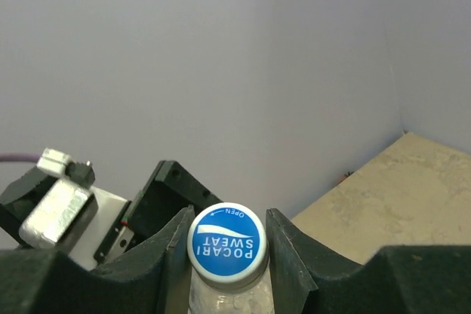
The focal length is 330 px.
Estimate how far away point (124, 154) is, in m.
0.65
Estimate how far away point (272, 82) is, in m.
0.72
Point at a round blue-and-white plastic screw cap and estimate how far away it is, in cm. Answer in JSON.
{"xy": [226, 234], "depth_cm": 11.6}
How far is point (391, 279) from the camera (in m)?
0.04
